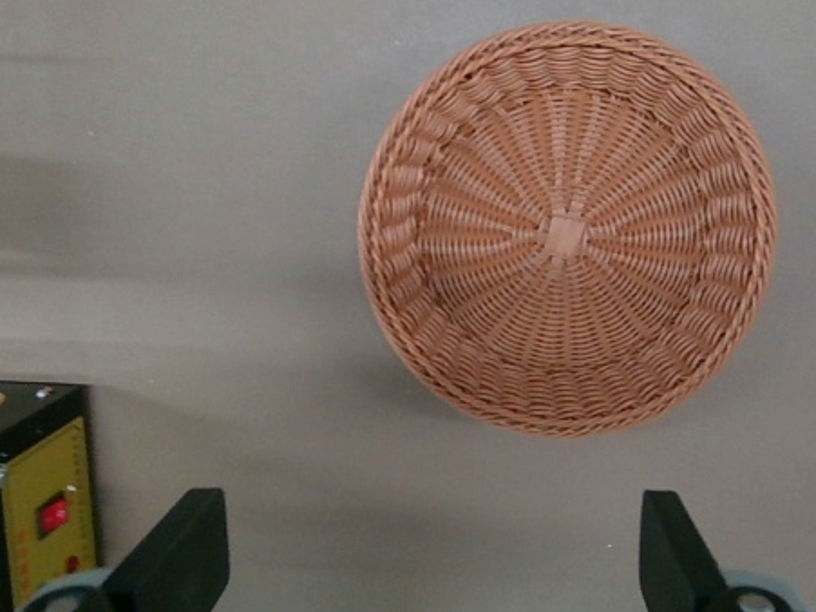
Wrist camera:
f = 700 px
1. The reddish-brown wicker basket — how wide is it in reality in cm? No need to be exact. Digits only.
29
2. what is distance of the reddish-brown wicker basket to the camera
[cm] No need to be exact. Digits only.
54
